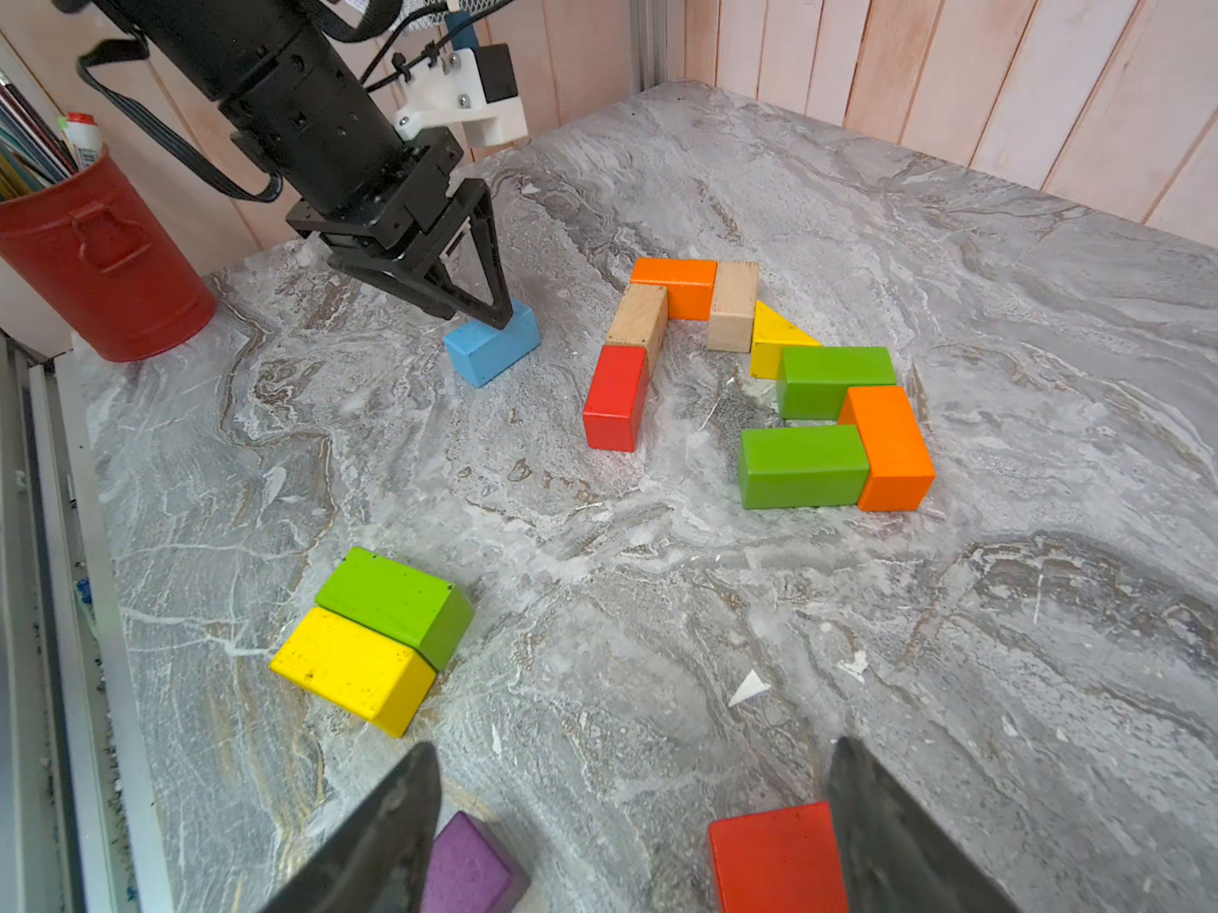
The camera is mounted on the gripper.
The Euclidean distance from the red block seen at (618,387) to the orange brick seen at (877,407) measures 6 in.
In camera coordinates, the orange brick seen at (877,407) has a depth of 11 in.
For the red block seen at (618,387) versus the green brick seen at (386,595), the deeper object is the red block.
